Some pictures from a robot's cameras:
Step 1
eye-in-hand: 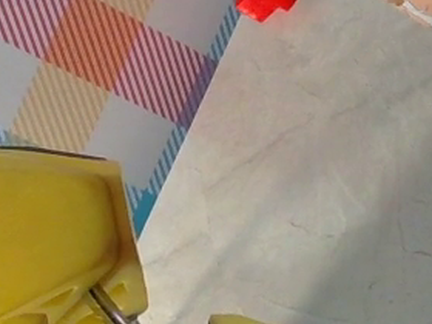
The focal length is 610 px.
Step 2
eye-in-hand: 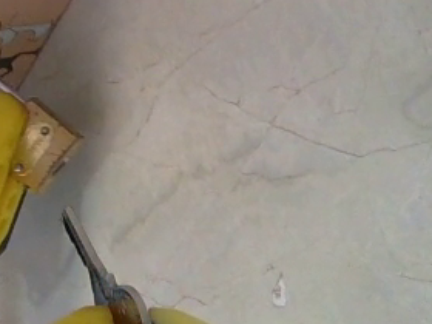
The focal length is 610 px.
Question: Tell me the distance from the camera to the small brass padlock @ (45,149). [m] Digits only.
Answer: 0.226

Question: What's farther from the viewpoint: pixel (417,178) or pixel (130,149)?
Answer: pixel (130,149)

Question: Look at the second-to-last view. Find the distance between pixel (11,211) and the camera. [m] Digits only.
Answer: 0.095

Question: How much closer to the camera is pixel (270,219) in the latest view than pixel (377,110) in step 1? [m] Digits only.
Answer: 0.213

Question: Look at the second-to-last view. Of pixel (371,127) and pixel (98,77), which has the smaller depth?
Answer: pixel (371,127)

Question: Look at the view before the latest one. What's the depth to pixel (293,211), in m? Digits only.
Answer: 0.438

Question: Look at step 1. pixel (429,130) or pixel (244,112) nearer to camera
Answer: pixel (429,130)

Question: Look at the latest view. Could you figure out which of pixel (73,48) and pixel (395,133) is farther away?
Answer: pixel (73,48)

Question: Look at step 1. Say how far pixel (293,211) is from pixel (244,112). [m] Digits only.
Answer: 0.143

